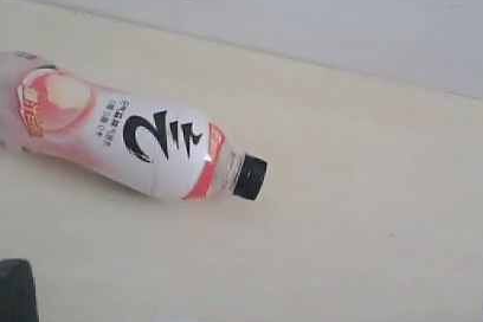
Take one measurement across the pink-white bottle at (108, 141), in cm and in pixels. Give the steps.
True size ≈ 5.6 cm
Edge pixels: (98, 171), (125, 93)
Size in the image = √((125 − 98)² + (171 − 93)²) = 83 px
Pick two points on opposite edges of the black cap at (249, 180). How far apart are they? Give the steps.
True size ≈ 3.0 cm
Edge pixels: (244, 198), (257, 157)
Size in the image = √((257 − 244)² + (198 − 157)²) = 43 px
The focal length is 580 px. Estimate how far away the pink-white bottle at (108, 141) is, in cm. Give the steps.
Distance = focal length × true size ÷ size in the image = 580 × 5.6 ÷ 83 = 39.1 cm
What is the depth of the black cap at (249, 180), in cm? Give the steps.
Distance = focal length × true size ÷ size in the image = 580 × 3.0 ÷ 43 = 40.5 cm
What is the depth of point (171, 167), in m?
0.38
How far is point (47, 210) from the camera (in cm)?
41.4
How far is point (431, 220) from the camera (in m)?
0.47
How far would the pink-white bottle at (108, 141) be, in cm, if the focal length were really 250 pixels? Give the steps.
Distance = focal length × true size ÷ size in the image = 250 × 5.6 ÷ 83 = 16.9 cm
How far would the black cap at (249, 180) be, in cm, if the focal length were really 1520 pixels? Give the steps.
Distance = focal length × true size ÷ size in the image = 1520 × 3.0 ÷ 43 = 106.0 cm
